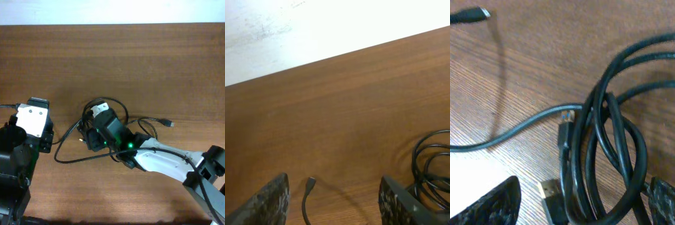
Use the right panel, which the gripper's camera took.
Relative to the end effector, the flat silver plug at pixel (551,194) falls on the left.
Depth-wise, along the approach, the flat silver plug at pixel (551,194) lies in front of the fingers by 3.9 centimetres.
